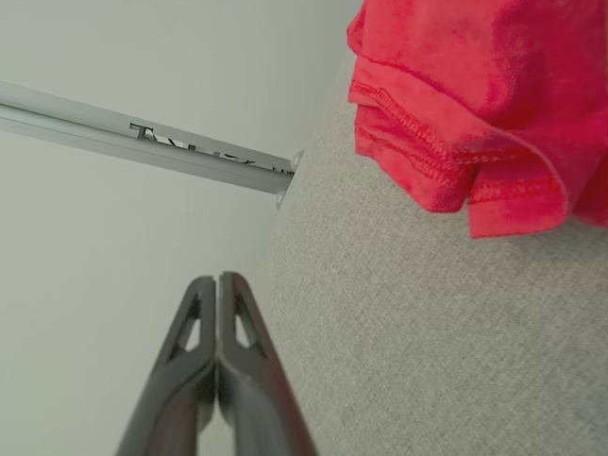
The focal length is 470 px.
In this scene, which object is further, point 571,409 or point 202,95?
point 202,95

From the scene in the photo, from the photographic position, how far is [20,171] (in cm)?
65.1

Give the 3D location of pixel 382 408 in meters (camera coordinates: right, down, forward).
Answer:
(0.037, 0.087, 0.231)

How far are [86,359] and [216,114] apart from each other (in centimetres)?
52.5

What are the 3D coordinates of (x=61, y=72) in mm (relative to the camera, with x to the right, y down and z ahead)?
(-338, -221, 608)

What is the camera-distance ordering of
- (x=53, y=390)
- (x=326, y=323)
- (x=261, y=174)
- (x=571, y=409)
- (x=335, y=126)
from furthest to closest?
(x=53, y=390), (x=261, y=174), (x=335, y=126), (x=326, y=323), (x=571, y=409)

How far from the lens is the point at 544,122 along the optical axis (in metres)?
0.156

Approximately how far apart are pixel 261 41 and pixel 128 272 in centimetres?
43.0

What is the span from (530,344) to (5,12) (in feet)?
2.267

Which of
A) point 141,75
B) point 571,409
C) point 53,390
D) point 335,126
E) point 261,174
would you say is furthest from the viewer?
point 53,390

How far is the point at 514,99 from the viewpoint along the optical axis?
15.2cm

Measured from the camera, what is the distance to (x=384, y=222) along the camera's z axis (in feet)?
0.896

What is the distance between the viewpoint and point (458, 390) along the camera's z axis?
193mm

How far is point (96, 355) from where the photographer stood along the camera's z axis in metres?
0.823

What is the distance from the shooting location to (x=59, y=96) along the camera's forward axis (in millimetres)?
618

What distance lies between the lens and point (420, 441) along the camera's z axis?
20.2 cm

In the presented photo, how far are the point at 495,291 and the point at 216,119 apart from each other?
0.569m

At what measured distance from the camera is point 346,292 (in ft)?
0.960

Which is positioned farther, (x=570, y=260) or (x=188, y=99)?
(x=188, y=99)

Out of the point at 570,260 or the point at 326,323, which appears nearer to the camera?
the point at 570,260

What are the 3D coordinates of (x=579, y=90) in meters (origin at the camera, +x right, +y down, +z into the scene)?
(0.080, -0.040, 0.154)

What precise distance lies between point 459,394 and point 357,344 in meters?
0.079

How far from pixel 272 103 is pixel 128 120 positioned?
214 millimetres
